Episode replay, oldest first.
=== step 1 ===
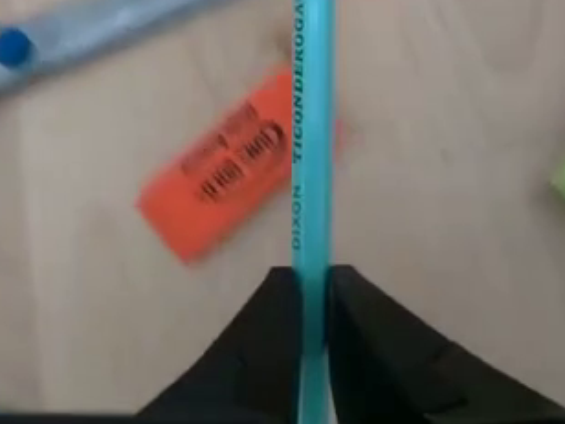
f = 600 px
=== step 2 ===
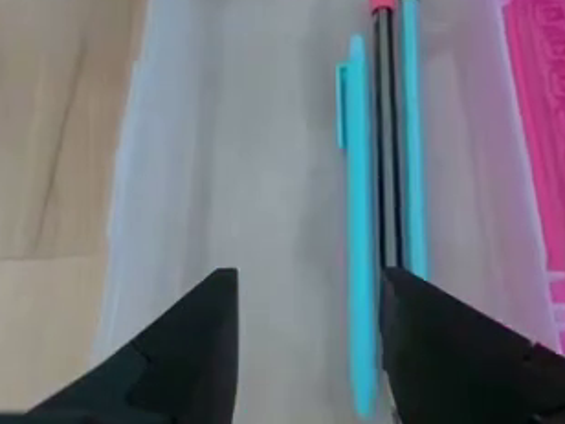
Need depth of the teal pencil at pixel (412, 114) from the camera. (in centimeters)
22.0

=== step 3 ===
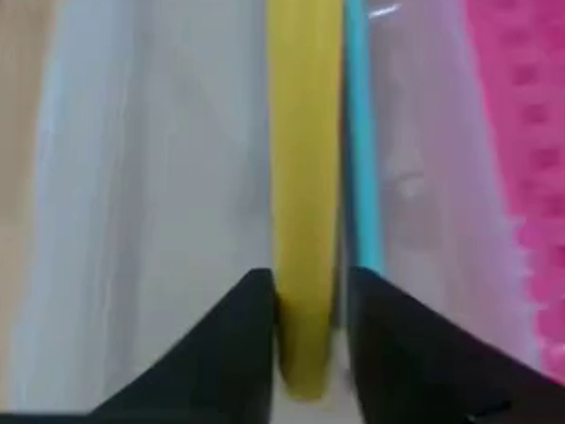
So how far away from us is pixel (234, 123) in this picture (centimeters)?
21.5

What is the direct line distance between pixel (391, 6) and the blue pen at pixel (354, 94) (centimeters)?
4.7

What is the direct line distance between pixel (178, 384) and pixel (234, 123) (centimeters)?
16.0

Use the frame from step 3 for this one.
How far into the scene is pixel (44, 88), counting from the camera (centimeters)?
22.6

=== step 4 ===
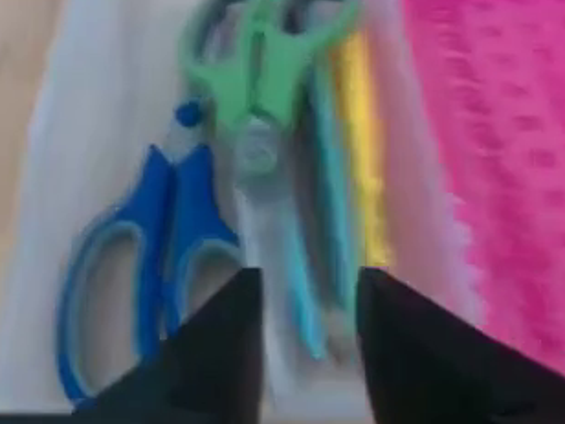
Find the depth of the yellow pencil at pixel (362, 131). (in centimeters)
21.6

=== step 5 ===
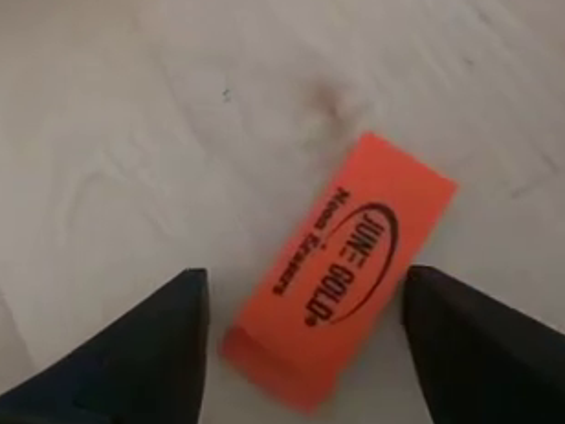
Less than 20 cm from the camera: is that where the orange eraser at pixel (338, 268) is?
Yes

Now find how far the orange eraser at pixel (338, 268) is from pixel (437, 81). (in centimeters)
4.1

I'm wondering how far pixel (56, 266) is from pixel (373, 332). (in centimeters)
5.9

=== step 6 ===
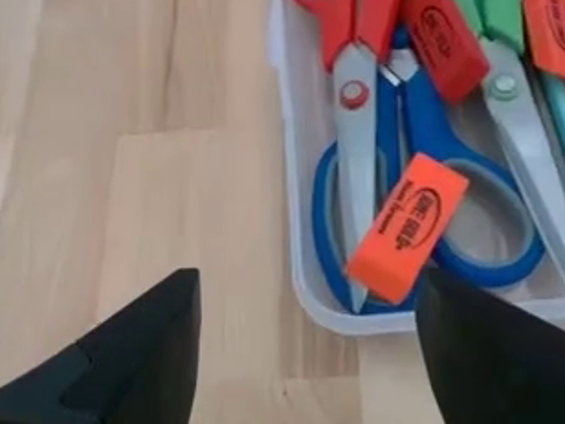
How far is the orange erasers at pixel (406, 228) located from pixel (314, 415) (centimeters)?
6.7

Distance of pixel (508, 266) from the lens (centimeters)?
19.4

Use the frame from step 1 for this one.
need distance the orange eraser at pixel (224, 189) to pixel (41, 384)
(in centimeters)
6.6

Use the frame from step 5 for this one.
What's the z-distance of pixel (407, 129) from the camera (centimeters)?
11.3

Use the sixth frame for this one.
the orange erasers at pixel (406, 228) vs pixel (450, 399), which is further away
orange erasers at pixel (406, 228)

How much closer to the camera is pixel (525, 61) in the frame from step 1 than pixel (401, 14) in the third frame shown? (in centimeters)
8.9

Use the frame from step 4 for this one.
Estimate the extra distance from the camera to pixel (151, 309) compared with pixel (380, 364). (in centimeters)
9.3

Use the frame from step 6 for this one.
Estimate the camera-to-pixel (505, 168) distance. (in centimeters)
22.0

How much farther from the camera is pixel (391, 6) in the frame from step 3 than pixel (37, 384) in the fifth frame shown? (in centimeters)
16.4

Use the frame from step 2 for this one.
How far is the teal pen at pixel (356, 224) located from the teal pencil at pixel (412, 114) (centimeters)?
4.6

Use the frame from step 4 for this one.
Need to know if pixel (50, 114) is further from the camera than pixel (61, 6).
No

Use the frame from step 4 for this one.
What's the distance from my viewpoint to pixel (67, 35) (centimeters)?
22.8

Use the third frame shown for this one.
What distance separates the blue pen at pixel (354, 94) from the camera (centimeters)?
20.5

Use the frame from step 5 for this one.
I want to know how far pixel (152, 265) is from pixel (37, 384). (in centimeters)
4.6

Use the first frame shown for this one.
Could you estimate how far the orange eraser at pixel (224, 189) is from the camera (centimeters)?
13.5

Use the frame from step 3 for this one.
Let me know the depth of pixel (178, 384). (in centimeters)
6.3

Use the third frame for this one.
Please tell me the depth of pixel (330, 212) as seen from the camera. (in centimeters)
8.6

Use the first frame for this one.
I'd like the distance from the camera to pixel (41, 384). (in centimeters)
14.3

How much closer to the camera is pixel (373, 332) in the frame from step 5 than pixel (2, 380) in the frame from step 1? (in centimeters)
3.7

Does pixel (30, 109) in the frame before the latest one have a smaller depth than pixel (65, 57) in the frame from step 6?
Yes

